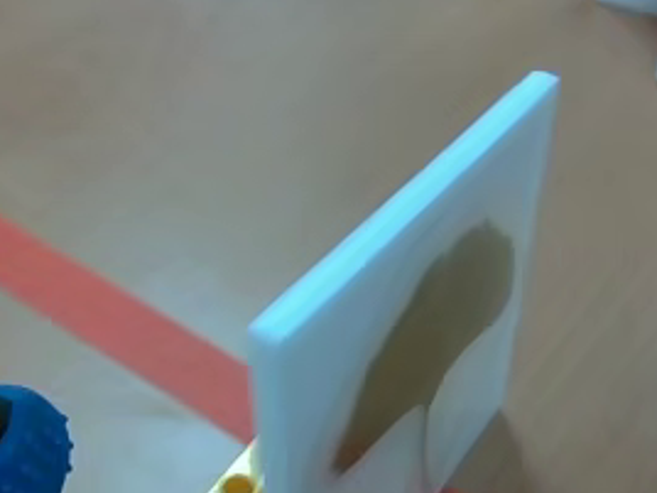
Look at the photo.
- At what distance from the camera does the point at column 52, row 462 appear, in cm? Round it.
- Looks like 11 cm.
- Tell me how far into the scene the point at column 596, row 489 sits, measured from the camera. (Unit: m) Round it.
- It's roughly 0.23 m from the lens.
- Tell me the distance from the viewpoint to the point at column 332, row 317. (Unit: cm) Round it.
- About 14 cm.
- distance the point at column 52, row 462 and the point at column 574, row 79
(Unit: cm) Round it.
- 28 cm or so.
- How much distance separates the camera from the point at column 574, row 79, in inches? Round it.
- 14 in.
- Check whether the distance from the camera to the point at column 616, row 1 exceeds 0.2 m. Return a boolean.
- true
